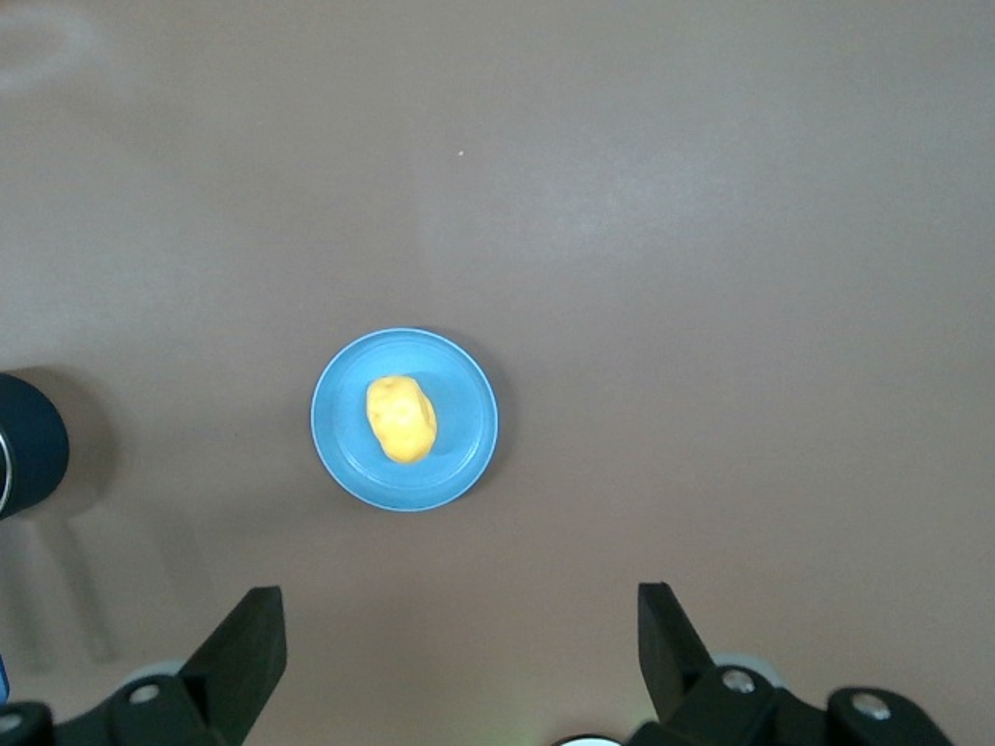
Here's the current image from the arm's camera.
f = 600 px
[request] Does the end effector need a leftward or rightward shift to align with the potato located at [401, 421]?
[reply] left
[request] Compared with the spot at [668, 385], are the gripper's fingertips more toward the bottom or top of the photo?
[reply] bottom
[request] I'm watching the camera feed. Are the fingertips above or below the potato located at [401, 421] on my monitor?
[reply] below
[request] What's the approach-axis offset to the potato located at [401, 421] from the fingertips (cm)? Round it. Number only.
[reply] 42
